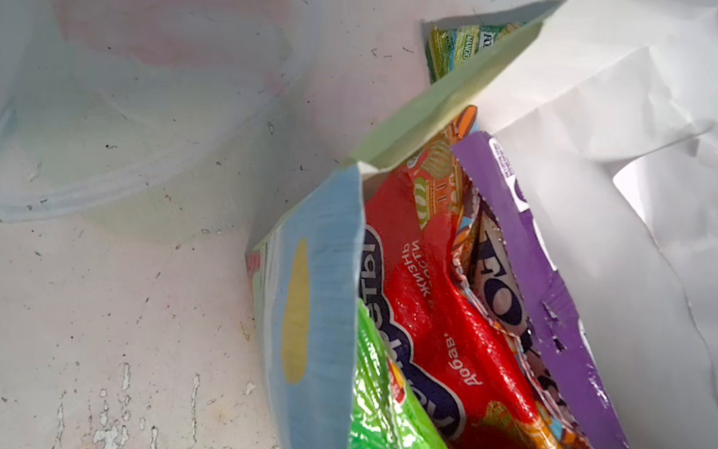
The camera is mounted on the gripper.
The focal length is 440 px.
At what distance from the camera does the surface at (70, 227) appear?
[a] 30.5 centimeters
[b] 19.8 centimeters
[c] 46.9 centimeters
a
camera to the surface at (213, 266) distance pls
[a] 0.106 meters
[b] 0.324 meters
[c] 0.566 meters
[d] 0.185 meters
b
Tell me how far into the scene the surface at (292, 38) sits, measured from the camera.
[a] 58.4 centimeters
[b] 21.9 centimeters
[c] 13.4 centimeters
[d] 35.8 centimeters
d
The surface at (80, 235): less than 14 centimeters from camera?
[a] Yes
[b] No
b
